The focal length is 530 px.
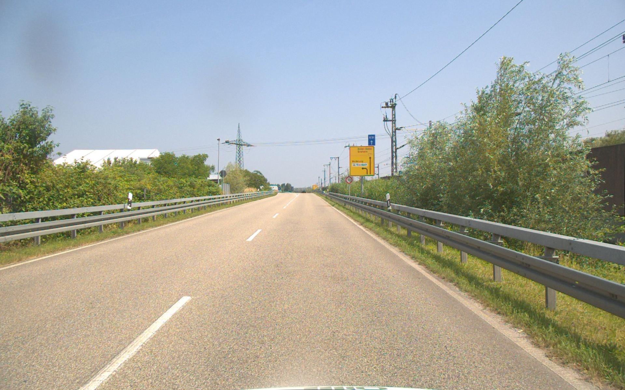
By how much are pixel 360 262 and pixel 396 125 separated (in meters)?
49.0

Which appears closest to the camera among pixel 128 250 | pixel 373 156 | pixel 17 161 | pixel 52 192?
pixel 128 250

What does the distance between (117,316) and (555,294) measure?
559 cm

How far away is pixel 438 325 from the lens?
19.1 feet

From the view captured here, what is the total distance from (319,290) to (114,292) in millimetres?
2936

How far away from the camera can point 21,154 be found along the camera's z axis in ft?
47.1

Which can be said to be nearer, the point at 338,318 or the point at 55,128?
the point at 338,318

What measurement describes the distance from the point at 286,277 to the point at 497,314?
145 inches

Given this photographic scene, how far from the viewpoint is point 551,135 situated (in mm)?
15875

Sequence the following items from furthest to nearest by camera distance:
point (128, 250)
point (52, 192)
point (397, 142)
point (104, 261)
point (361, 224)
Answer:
point (397, 142) → point (361, 224) → point (52, 192) → point (128, 250) → point (104, 261)

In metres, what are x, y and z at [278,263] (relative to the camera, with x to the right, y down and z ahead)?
(-0.77, 1.35, 10.35)

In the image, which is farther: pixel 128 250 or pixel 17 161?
pixel 17 161

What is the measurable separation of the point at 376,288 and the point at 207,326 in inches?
118

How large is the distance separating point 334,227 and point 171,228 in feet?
19.2

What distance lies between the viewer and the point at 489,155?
49.5 ft

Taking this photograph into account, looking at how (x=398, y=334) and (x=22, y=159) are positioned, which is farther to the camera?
(x=22, y=159)

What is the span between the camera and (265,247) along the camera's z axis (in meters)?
13.0

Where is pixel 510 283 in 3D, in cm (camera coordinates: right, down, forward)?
(307, 139, 835)

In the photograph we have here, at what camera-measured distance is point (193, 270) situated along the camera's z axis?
945 cm

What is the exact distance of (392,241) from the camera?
14.5 metres

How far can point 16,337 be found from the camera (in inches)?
207

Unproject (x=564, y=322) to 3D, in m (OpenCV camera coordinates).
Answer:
(2.77, 1.40, 5.89)

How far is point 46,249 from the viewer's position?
1183cm
